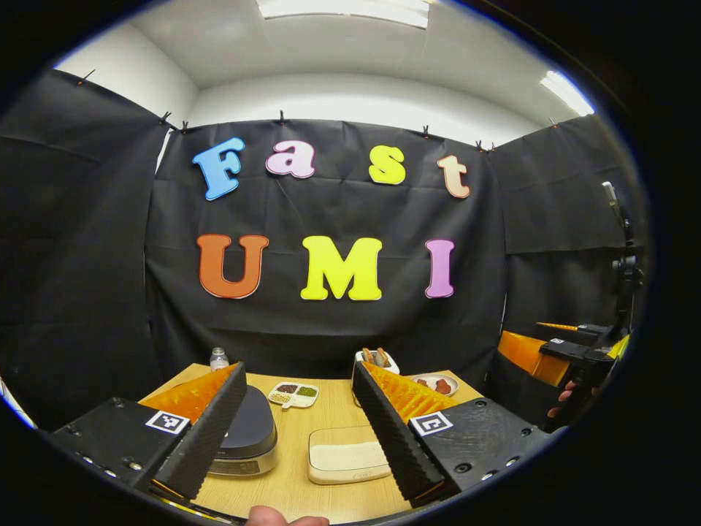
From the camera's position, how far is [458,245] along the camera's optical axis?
1015mm

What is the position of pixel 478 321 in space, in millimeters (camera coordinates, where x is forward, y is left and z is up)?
(936, -607, -294)

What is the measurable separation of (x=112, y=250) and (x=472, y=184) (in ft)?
5.526

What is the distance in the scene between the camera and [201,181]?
847 mm

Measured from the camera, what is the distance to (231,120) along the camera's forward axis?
885 mm

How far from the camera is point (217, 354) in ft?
1.918

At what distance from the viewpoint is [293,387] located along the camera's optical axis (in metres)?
0.688

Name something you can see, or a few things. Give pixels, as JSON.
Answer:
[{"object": "rice cooker", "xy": [247, 438]}]

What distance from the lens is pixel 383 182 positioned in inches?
39.24

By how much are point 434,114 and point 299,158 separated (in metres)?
0.943

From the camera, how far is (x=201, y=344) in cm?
78.0

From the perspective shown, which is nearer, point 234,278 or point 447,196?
point 234,278

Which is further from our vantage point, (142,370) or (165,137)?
(165,137)

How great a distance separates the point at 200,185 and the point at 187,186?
68 millimetres

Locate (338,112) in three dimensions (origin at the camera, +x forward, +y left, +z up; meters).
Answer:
(1.015, 0.019, 0.923)

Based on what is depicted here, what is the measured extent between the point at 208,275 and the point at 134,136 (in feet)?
2.719

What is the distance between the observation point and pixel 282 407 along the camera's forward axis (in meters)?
0.549

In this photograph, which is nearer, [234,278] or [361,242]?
[234,278]
